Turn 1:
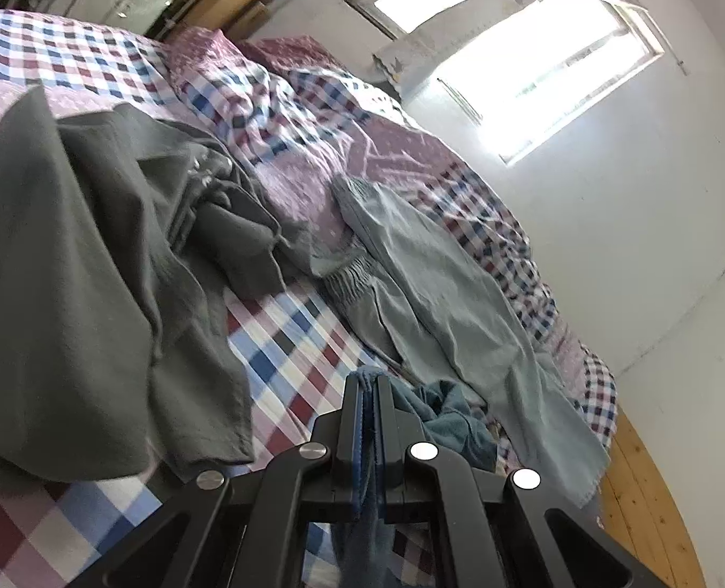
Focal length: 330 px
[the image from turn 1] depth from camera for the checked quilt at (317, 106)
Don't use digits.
Sixty-six centimetres.

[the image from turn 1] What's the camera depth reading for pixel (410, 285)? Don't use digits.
Fifty-five centimetres.

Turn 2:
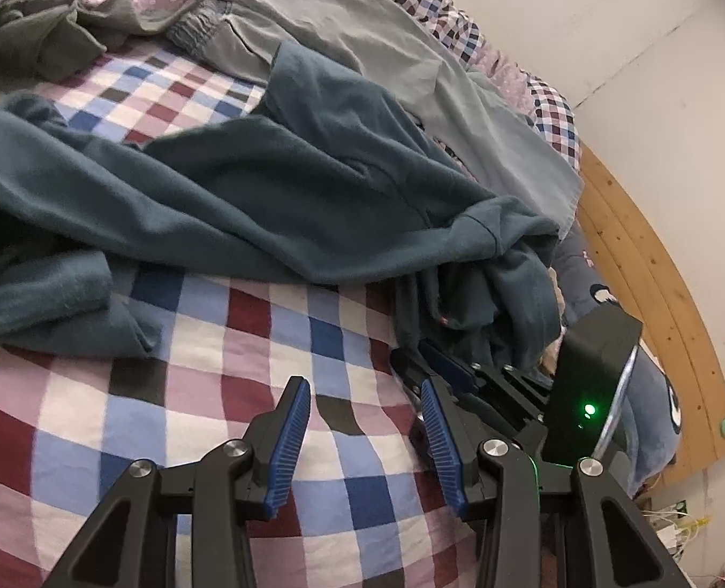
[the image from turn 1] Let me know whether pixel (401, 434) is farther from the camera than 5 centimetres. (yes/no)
Yes.

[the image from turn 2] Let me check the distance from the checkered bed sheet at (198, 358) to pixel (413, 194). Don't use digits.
Eighteen centimetres.

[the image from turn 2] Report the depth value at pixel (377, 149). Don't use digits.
Twenty centimetres.

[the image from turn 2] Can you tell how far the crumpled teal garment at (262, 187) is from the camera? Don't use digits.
Eighteen centimetres.

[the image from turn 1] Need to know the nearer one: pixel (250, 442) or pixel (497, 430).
Pixel (250, 442).

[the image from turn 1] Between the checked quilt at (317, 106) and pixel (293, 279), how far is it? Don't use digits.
Forty-eight centimetres.

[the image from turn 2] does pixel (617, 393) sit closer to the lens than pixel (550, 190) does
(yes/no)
Yes.

